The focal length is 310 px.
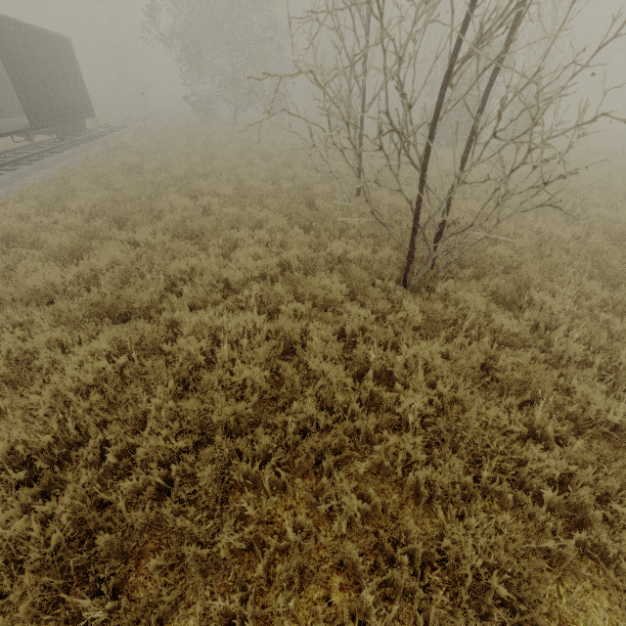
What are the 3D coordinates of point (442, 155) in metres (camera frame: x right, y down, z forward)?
(6.57, -8.00, 15.86)

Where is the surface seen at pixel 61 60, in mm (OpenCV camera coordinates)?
(-12724, -12774, 15812)

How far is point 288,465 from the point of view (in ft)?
10.9

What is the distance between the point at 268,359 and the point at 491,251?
5664 mm

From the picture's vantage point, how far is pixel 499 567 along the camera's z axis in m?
2.31

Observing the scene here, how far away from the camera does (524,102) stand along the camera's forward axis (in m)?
3.37

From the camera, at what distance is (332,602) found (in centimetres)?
245

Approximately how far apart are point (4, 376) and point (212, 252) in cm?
398

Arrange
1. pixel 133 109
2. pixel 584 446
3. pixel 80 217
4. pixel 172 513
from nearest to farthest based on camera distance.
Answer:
pixel 172 513 → pixel 584 446 → pixel 80 217 → pixel 133 109

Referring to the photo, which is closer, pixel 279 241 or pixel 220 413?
pixel 220 413

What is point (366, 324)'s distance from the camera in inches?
184

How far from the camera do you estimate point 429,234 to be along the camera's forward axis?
852 centimetres

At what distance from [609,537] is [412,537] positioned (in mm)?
1736

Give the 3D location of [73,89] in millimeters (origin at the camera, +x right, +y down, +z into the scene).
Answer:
(-12798, -11961, 16750)

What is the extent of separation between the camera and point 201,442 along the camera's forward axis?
11.3 feet

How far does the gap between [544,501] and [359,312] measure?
300 cm

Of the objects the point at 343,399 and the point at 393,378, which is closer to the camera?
the point at 343,399

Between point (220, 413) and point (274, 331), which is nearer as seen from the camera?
point (220, 413)

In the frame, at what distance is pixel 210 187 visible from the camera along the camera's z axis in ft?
33.8

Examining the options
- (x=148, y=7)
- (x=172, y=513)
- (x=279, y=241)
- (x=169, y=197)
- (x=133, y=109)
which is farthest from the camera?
(x=133, y=109)

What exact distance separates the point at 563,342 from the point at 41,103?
2038cm

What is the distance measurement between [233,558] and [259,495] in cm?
56

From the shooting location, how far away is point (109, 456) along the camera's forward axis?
309 cm
